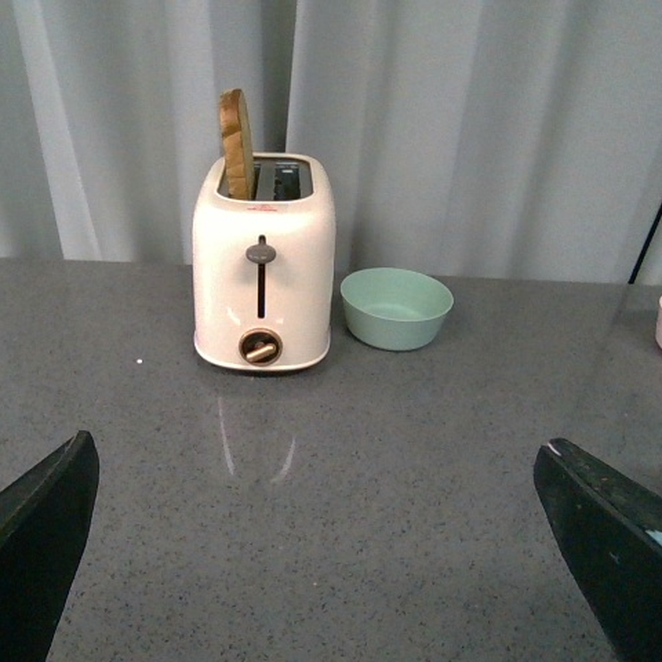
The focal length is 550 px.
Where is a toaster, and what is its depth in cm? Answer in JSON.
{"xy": [261, 248], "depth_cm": 44.1}
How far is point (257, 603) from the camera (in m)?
0.333
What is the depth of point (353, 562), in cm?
36.0
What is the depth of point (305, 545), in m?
0.370
